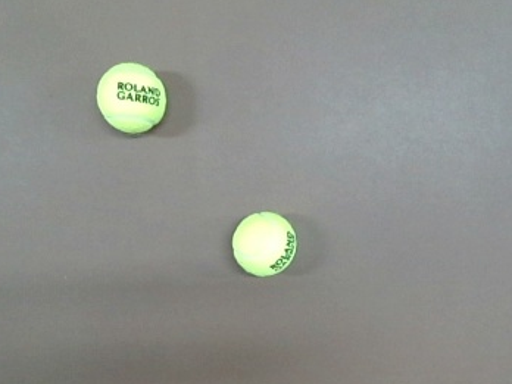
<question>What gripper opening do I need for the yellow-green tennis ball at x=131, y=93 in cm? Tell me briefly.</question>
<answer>6.5 centimetres wide.</answer>
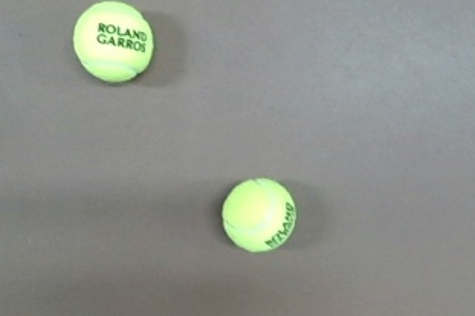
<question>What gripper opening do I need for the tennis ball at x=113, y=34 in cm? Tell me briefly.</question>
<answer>6.6 centimetres wide.</answer>
